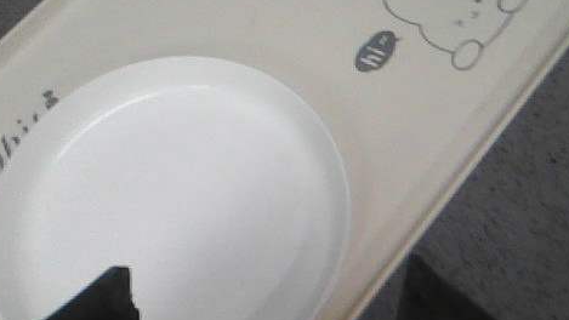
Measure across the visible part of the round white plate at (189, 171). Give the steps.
Real size ~ 17.8 cm
Edges: (20, 147), (326, 295)
Apparent size = sqrt((326 - 20)**2 + (295 - 147)**2) = 340 px
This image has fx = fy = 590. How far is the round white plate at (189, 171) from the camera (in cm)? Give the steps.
Depth = focal length * real size / apparent size = 590 * 17.8 / 340 = 30.9 cm
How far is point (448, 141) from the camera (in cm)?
31.6
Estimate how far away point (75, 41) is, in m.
0.365
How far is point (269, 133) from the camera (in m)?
0.325
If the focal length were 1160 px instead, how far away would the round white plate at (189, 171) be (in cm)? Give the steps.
Depth = focal length * real size / apparent size = 1160 * 17.8 / 340 = 60.7 cm
